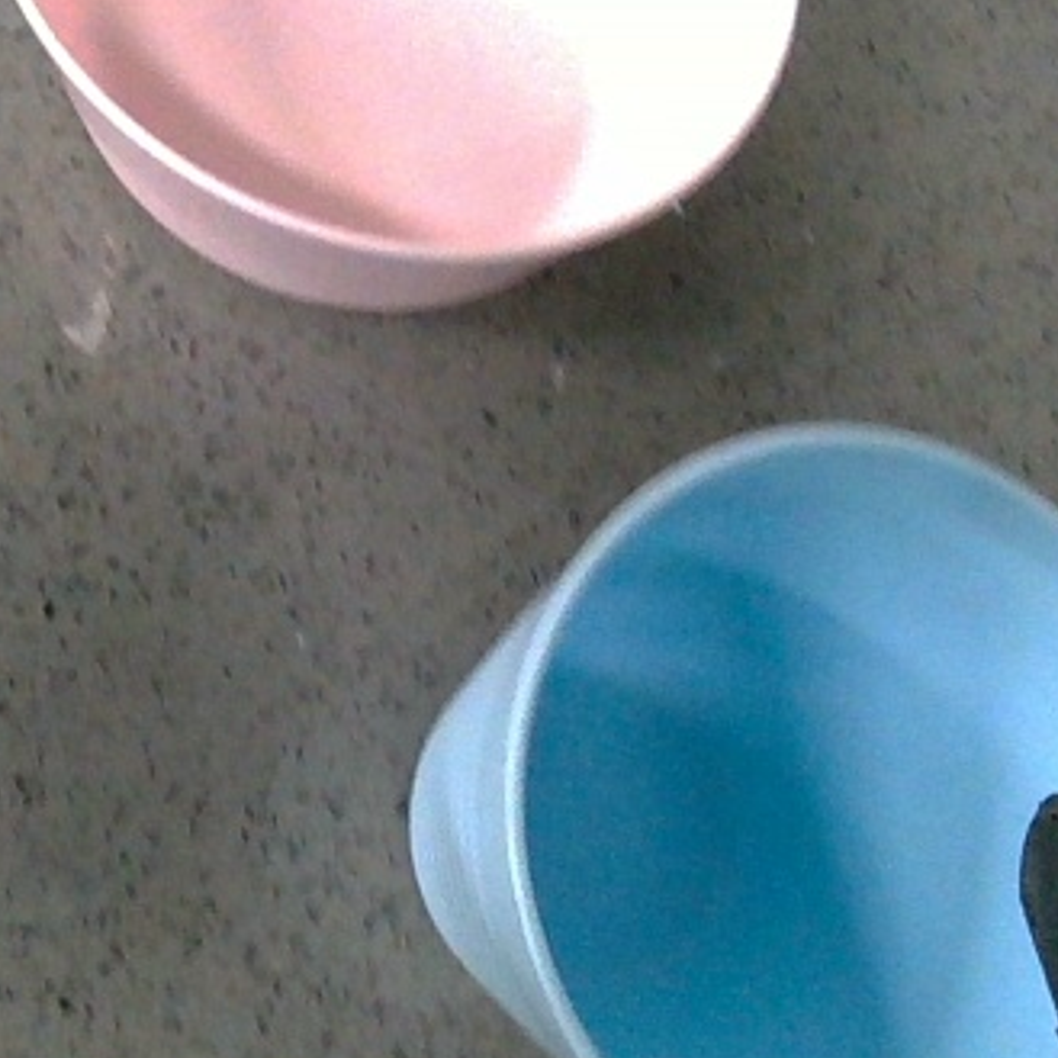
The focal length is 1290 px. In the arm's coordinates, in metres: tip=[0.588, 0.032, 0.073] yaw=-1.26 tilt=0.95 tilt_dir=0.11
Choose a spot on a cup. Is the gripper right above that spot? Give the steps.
Cup: at (728, 792)
Spot straight below the gripper: (267, 944)
Gap right in the picture ~ 0.069 m
Gap up in the picture ~ 0.024 m
Picture right, in the arm's axes = (cos(yaw), sin(yaw)) = (cos(-1.26), sin(-1.26)) = (0.306, -0.952)
Picture up, in the arm's axes = (-sin(yaw), cos(yaw)) = (0.952, 0.306)
Move = gap right * picture right + gap up * picture up = 0.069 * (0.306, -0.952) + 0.024 * (0.952, 0.306) = (0.044, -0.058) m
Target = tip + move = (0.588, 0.032) + (0.044, -0.058) = (0.632, -0.026) m
Distance to move = sqrt(0.044**2 + (-0.058)**2) = 0.073 m
Lined up (within 0.02 m)? 0.073 >= 0.02, so no
